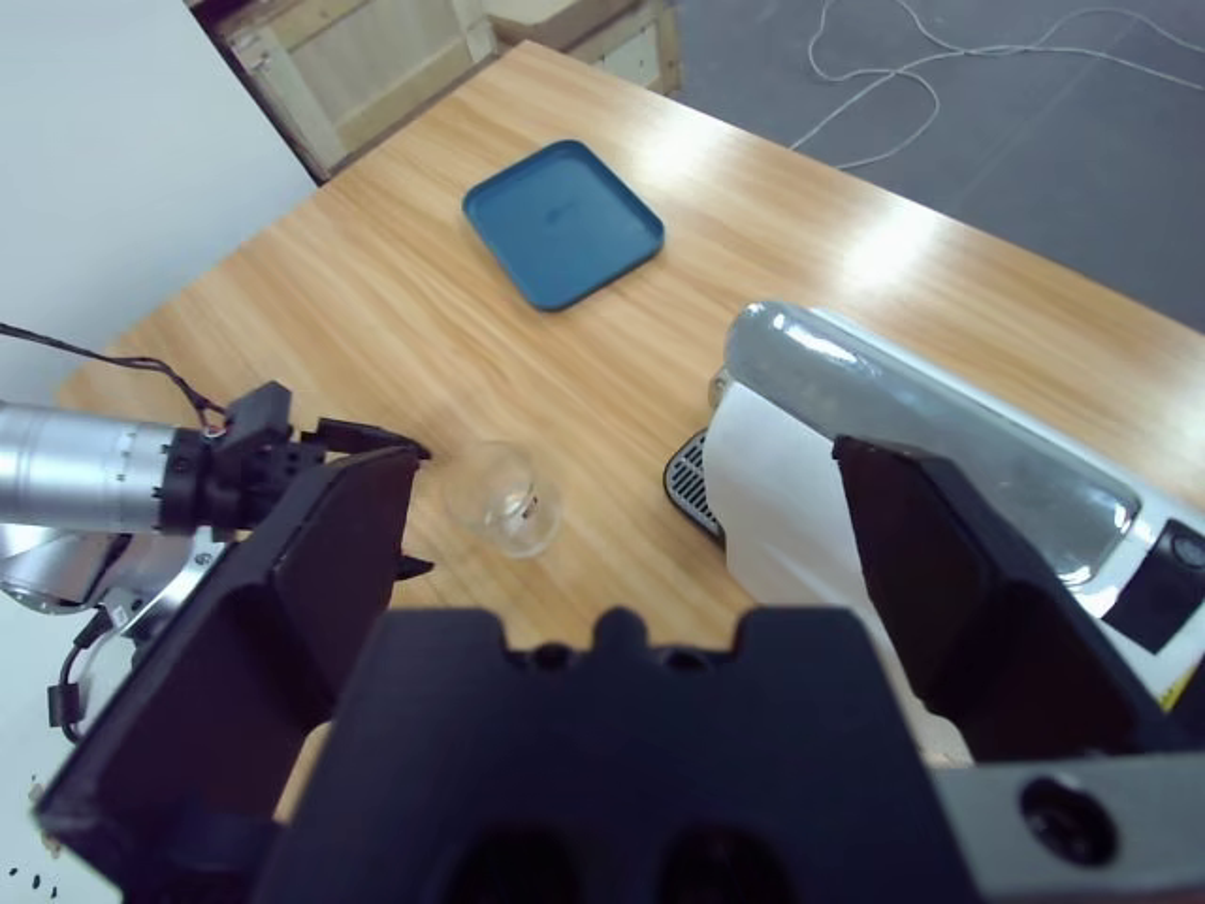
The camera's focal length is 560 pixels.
What width must the gripper clear to close on the cup? Use mm. Answer: 78 mm.
